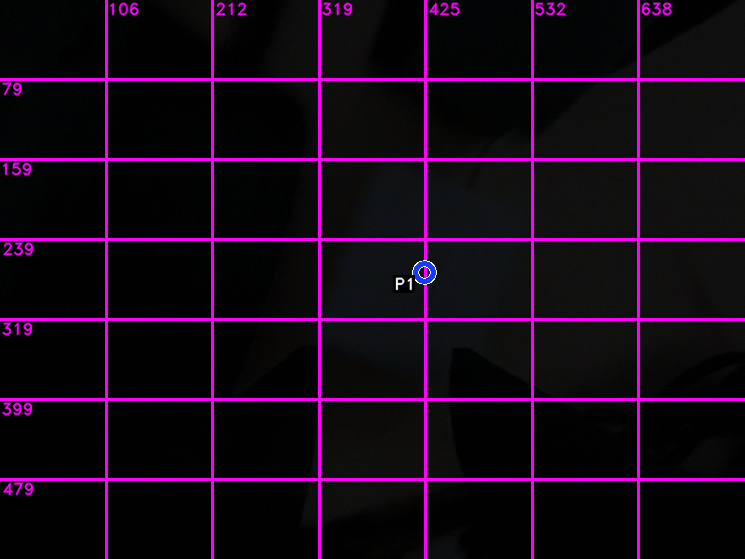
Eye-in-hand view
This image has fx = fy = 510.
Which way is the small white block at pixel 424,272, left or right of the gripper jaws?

right

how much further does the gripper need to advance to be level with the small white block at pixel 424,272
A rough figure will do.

4 cm

